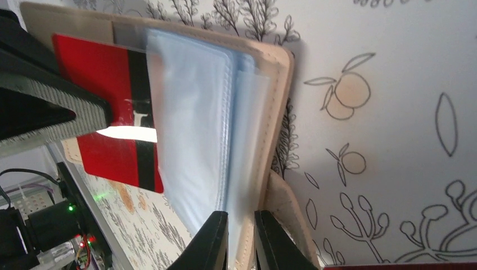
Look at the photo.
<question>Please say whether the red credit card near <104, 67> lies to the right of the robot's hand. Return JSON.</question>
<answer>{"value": false}</answer>
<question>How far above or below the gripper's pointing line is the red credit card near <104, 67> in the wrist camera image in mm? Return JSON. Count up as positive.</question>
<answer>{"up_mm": 52}</answer>
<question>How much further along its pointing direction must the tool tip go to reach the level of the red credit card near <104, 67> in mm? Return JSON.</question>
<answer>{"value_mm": 44}</answer>
